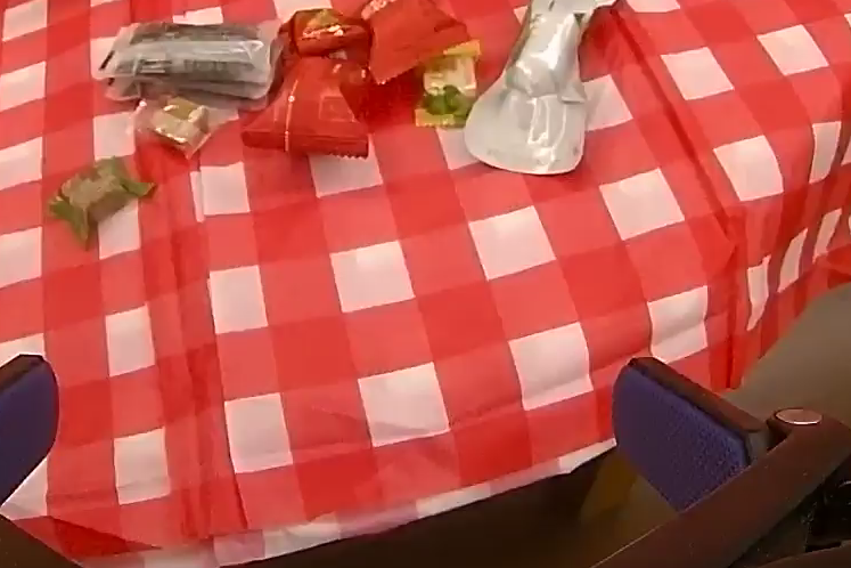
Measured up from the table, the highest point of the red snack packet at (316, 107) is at 3 cm.
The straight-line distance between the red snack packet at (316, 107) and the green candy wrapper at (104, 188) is 10 cm.
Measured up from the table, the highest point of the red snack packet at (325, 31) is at 3 cm.
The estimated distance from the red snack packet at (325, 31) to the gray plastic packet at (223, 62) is 5 cm.
